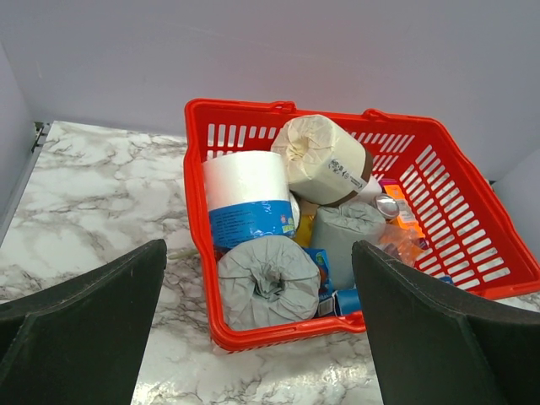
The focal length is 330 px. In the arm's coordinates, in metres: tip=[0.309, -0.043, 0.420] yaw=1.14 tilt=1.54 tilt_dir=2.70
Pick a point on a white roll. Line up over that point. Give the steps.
White roll: pixel (248, 202)
Where the gripper would land: (188, 392)
Gap right in the image ≈ 0.024 m
Gap up in the image ≈ 0.160 m
Image right, in the arm's axes = (cos(yaw), sin(yaw)) = (cos(1.14), sin(1.14)) = (0.418, 0.909)
Image up, in the arm's axes = (-sin(yaw), cos(yaw)) = (-0.909, 0.418)
Move = gap right × image right + gap up × image up = 0.024 × (0.418, 0.909) + 0.160 × (-0.909, 0.418) = (-0.135, 0.089) m
Goal = tip + move = (0.309, -0.043) + (-0.135, 0.089) = (0.174, 0.046) m
Distance to move = √((-0.135)² + 0.089²) = 0.162 m
Already lined up (within 0.02 m)? 0.162 ≥ 0.02, so no
